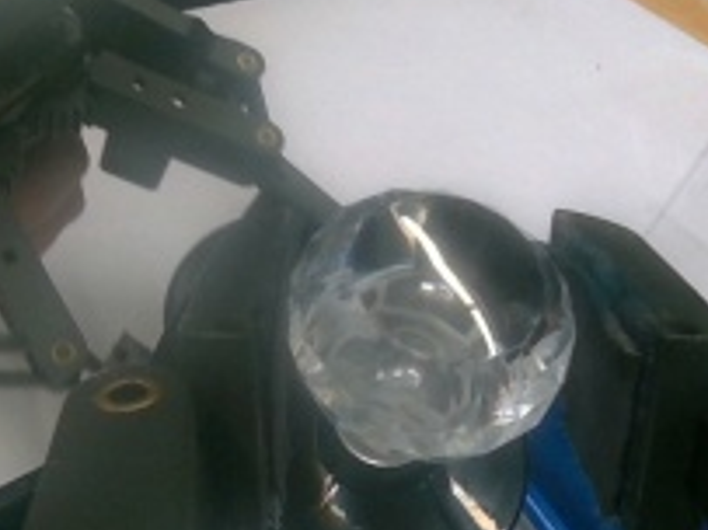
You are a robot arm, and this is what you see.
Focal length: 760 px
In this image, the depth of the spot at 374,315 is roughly 8.8 cm.
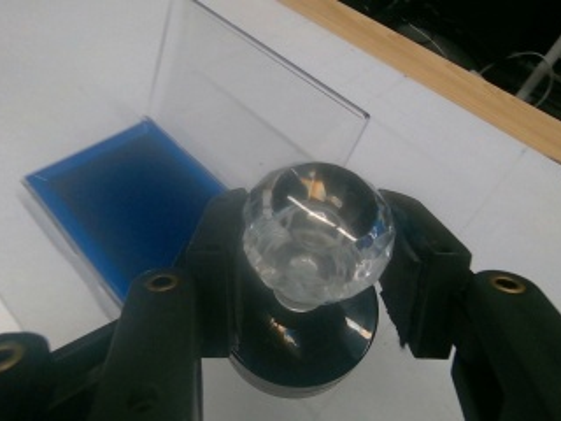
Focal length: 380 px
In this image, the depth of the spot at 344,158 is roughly 27.7 cm.
